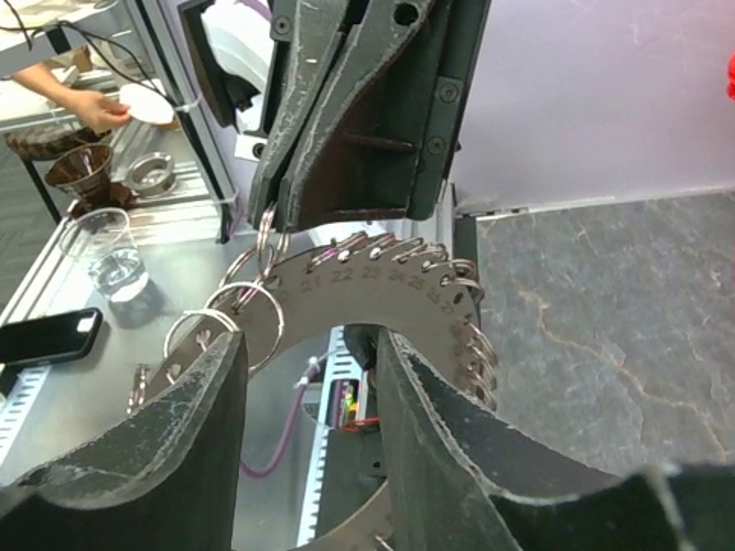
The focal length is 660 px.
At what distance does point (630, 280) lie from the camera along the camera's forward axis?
0.680m

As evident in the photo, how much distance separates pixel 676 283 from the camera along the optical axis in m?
0.664

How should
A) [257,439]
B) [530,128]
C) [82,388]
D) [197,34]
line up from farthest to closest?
1. [530,128]
2. [82,388]
3. [257,439]
4. [197,34]

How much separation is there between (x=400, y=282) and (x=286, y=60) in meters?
0.105

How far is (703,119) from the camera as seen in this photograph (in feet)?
2.515

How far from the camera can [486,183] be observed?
33.33 inches

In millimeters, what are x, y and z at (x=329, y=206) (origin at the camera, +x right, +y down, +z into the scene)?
(-11, -20, 187)

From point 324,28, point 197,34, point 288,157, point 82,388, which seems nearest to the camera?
point 288,157

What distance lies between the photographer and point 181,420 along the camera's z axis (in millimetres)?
92

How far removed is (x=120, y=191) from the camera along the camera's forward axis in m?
0.980

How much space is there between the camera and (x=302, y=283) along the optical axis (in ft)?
0.564

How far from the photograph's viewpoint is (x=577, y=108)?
76.7 cm

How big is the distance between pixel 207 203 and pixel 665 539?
94.1cm

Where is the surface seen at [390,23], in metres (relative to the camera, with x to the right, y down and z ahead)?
(0.006, -0.074, 0.192)

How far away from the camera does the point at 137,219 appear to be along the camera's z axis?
3.084 ft

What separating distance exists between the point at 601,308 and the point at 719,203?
0.200m

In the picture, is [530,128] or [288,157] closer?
[288,157]

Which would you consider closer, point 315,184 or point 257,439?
point 315,184

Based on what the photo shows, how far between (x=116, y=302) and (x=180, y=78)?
288 mm

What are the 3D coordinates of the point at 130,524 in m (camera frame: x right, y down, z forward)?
(-0.020, 0.021, 0.054)

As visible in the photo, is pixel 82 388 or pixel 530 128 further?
pixel 530 128

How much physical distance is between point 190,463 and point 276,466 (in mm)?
540

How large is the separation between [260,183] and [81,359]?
678 millimetres
